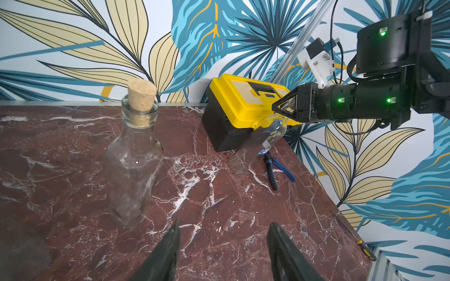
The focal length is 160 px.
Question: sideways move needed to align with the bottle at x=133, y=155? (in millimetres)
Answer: left 96 mm

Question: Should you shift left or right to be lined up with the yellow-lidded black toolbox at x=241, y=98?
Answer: right

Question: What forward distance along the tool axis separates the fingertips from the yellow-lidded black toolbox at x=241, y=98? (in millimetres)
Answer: 354 mm

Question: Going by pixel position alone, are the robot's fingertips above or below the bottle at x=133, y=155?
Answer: below

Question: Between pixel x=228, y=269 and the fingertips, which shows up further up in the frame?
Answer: the fingertips

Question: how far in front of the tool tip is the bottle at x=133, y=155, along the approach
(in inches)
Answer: 3.1 in

